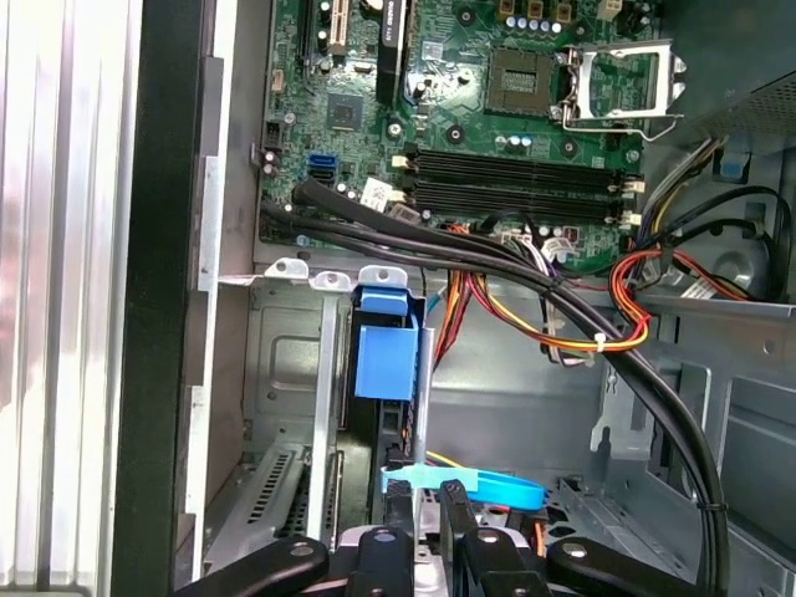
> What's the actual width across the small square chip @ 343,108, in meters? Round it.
0.02 meters
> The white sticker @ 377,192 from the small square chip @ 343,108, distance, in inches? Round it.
4 inches
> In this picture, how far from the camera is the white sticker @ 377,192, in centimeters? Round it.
25 centimeters
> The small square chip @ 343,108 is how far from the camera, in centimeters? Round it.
31 centimeters
